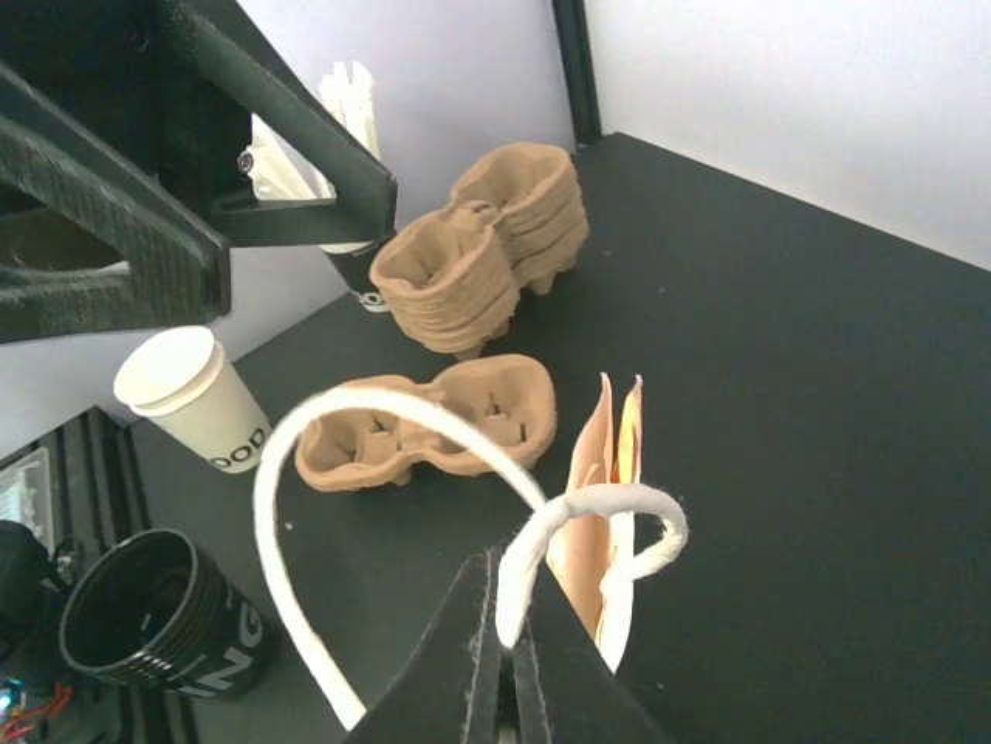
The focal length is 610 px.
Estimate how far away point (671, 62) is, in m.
0.66
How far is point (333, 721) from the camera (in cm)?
39.8
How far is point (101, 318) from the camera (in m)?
0.11
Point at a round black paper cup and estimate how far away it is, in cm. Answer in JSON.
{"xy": [132, 595], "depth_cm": 40.7}
